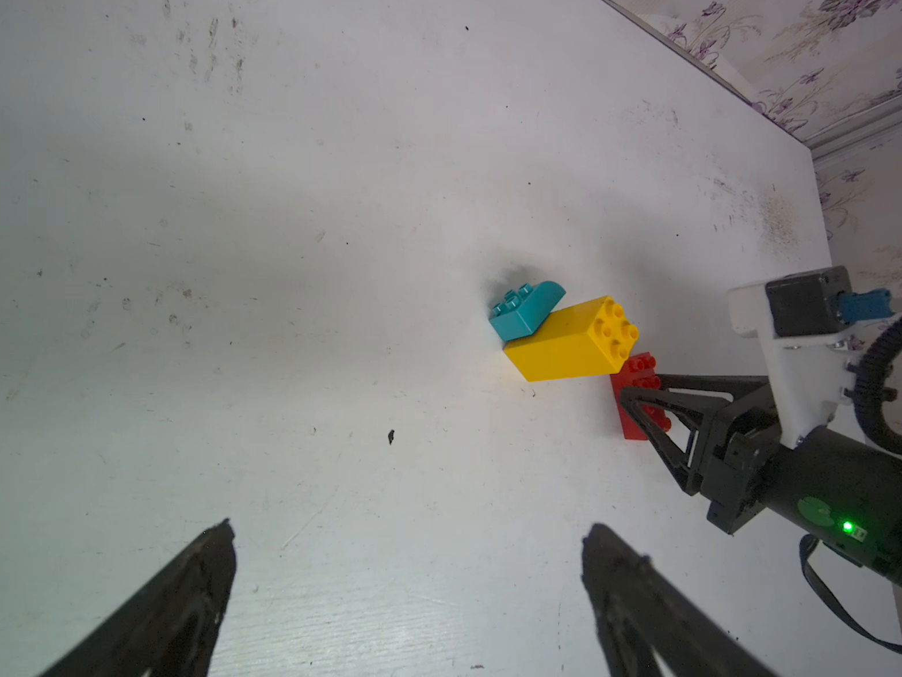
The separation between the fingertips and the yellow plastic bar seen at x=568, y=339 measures 6.9 in.
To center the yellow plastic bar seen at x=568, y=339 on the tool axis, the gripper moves 3.8 in right and 1.0 in down.
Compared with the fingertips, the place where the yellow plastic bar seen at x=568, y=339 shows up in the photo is higher.
